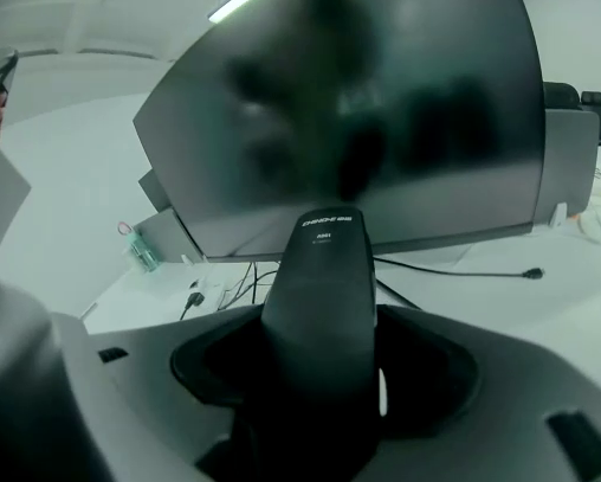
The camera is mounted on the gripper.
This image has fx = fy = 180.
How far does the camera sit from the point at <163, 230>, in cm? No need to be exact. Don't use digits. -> eighty centimetres
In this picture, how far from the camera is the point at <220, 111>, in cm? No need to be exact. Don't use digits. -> twenty-four centimetres
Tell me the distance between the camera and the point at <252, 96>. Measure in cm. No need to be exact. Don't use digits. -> twenty-two centimetres
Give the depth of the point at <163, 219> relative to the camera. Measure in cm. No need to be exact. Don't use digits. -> seventy-four centimetres
